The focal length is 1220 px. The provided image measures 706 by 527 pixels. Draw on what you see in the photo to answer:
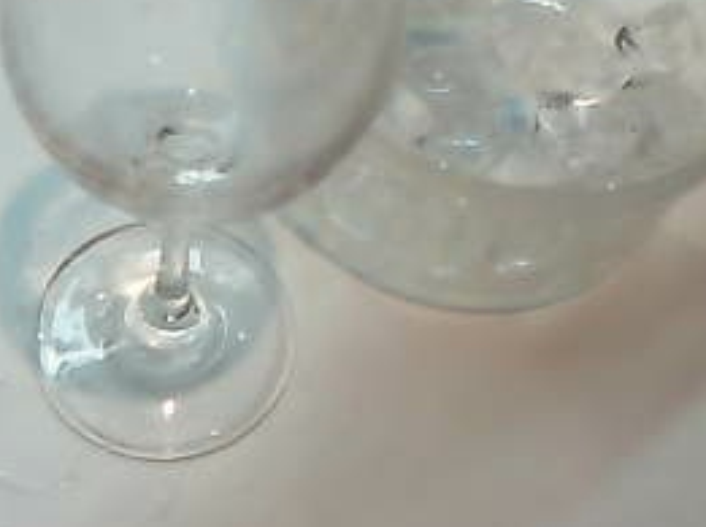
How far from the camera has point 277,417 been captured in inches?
13.90

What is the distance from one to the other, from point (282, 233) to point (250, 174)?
15.0 cm

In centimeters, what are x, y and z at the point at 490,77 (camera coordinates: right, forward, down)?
(4.4, 38.8, -5.9)

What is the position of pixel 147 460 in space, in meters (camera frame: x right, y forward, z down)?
(-0.056, 0.341, 0.053)

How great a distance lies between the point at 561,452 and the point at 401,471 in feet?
0.16

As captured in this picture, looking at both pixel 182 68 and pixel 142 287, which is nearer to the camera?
pixel 182 68

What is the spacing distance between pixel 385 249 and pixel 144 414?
0.277ft

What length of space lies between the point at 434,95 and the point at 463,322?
7.1cm

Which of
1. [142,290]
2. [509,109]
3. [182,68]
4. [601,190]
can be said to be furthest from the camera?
[509,109]

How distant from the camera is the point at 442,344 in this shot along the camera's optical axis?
37.2 cm

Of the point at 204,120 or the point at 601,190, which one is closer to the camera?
the point at 204,120

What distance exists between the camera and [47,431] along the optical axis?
340 mm

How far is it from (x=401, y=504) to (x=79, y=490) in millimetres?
87

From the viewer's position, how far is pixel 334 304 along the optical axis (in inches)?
14.68

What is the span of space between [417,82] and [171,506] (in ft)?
0.48

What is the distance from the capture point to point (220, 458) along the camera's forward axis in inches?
13.56

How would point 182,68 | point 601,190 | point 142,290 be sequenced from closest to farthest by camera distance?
point 182,68
point 601,190
point 142,290

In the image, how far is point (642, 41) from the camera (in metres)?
0.39

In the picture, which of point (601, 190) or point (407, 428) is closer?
point (601, 190)

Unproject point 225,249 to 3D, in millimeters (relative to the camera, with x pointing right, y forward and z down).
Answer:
(-39, 373, -4)

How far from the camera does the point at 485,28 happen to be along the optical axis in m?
0.39

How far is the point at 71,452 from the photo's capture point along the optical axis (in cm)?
33.8

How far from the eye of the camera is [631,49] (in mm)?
391
